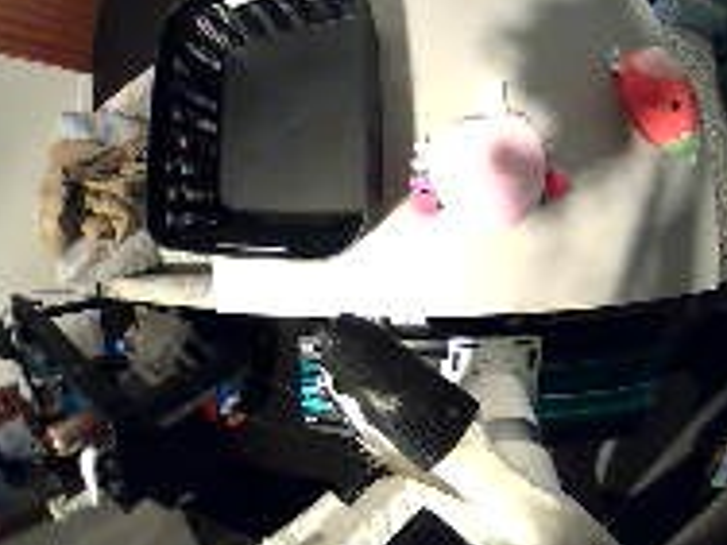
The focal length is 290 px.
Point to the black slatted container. column 280, row 106
